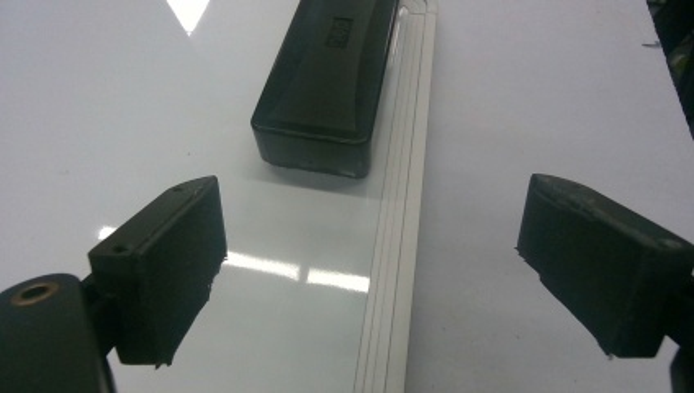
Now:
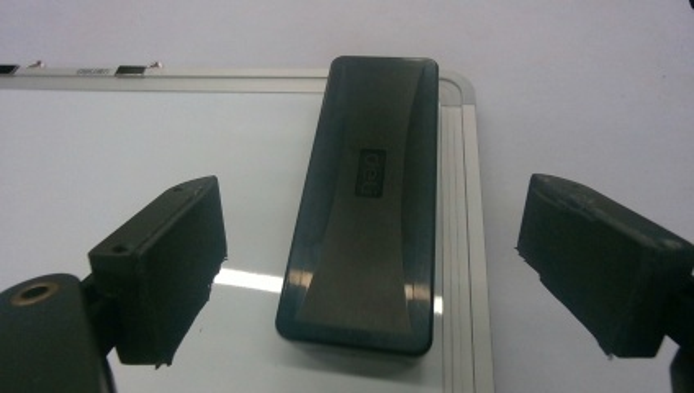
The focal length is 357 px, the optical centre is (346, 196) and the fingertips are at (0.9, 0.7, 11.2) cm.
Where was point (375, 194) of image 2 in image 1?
[341, 46]
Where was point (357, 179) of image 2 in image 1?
[328, 36]
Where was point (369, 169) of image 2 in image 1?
[338, 30]
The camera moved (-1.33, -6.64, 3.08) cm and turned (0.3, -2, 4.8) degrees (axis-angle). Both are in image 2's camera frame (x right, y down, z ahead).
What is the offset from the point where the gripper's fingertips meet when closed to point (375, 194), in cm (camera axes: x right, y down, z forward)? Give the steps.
Match in image 1: (341, 46)
Lens distortion: small
Corrected for the turn = (341, 46) rotated by (-0.3, 2, -4.8) degrees = (341, 49)
Disparity in y = 49 - 194 = -145 px
Pixels from centre = 49 - 196 = -147 px
Depth = (focal length × move down - pixels from centre × move ahead) / disparity = (357 × (-6.64) - (-147) × 3.08) / (-145) = (-2370.48 - (-452.76)) / (-145) = -1917.72 / (-145) = 13.2 cm
Right of the camera = (x - centre x) × depth / focal length = (375 - 346) × 13.2 / 357 = 1.1 cm
Down from the camera = (y - centre y) × depth / focal length = (194 - 196) × 13.2 / 357 = -0.1 cm
From the fingertips = (right, down, depth) - fingertips = (1.1, -0.1, 13.2) - (0.9, 0.7, 11.2) = (0.2, -0.8, 2.0) cm
Would closing now pinch that exact spot? no
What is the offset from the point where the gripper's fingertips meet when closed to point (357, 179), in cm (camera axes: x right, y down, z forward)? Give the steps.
Match in image 1: (328, 36)
Lens distortion: small
Corrected for the turn = (328, 36) rotated by (-0.3, 2, -4.8) degrees = (327, 40)
Disparity in y = 40 - 179 = -139 px
Pixels from centre = 40 - 196 = -156 px
Depth = (focal length × move down - pixels from centre × move ahead) / disparity = (357 × (-6.64) - (-156) × 3.08) / (-139) = (-2370.48 - (-480.48)) / (-139) = -1890 / (-139) = 13.6 cm
Right of the camera = (x - centre x) × depth / focal length = (357 - 346) × 13.6 / 357 = 0.4 cm
Down from the camera = (y - centre y) × depth / focal length = (179 - 196) × 13.6 / 357 = -0.6 cm
From the fingertips = (right, down, depth) - fingertips = (0.4, -0.6, 13.6) - (0.9, 0.7, 11.2) = (-0.5, -1.3, 2.4) cm
Would closing now pinch that exact spot? no
